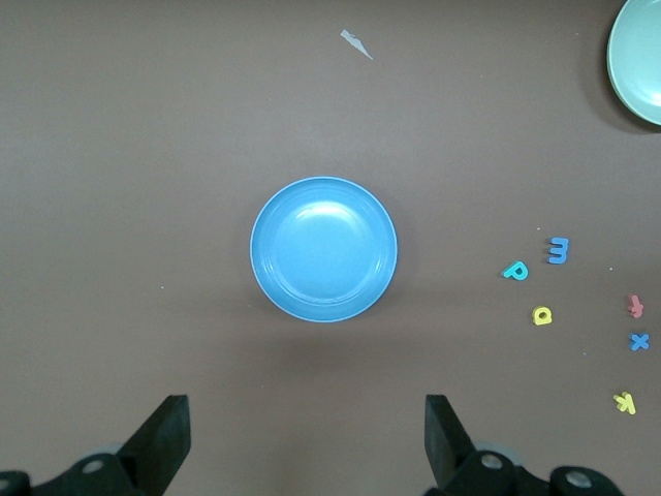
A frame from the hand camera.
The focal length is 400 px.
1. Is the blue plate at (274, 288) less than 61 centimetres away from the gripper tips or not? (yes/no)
Yes.
